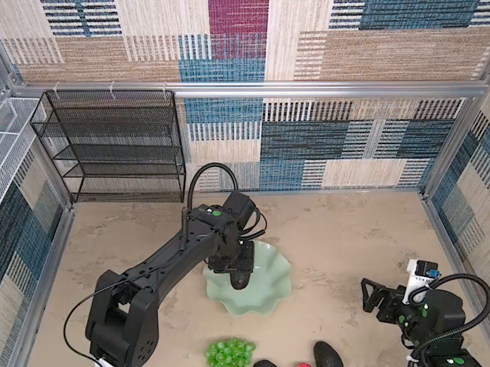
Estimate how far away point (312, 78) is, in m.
0.97
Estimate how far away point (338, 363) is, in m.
0.84
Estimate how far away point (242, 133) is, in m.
1.11
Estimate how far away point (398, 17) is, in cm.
85.4
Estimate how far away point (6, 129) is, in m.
0.91
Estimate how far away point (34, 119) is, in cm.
87.8
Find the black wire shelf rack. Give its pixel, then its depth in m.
(124, 145), 1.123 m
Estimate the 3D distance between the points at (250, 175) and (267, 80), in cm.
33.1
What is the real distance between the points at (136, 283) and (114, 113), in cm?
67.1
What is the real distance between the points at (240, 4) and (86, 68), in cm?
40.5
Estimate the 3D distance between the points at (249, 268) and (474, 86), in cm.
74.9
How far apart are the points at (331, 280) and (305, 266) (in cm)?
7.9
